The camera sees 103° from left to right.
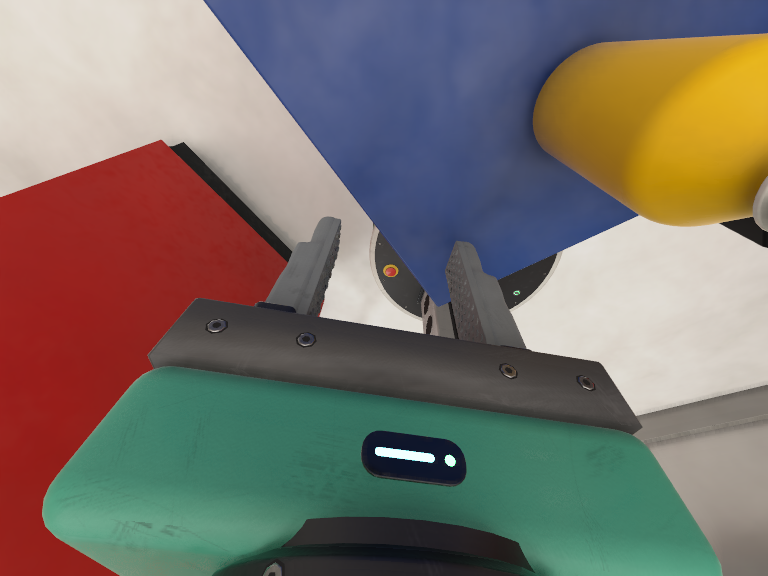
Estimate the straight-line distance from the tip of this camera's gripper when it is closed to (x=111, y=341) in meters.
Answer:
0.65

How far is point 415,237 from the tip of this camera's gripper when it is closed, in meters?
0.02

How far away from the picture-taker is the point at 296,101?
0.462 feet

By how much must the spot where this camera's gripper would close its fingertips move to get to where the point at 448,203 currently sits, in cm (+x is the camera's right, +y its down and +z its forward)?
(2.9, -2.4, 0.4)

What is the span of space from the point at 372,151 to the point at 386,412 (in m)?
0.13

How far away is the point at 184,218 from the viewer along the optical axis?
2.654 ft

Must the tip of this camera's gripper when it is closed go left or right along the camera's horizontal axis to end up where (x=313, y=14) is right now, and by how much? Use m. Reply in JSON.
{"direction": "left", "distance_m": 0.035}

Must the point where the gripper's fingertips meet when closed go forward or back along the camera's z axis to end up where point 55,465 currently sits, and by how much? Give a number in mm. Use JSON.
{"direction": "forward", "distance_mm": 273}

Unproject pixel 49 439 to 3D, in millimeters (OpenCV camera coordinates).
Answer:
(-487, 221, 442)

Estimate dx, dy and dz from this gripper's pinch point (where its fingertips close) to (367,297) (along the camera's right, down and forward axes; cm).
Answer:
(-8.1, 6.6, 121.8)

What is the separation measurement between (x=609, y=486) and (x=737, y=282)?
72.65 inches

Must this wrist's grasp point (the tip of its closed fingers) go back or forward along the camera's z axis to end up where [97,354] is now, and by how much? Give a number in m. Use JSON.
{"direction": "forward", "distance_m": 0.368}

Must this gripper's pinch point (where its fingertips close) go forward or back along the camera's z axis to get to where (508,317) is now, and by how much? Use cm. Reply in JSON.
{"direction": "back", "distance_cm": 4.9}

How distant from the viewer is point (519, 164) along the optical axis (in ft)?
0.50

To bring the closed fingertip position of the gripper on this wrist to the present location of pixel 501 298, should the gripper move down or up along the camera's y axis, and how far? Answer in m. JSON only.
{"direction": "down", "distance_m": 0.027}

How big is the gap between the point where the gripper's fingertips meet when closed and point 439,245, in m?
0.03

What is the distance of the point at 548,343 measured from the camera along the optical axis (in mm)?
1512

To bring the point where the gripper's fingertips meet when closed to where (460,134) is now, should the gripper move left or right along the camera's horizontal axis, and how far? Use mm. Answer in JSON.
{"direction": "right", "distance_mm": 31}

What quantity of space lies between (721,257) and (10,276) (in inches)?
79.97

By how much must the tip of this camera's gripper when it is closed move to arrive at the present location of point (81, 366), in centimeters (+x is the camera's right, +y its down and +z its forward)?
(-51.1, 15.4, 34.3)
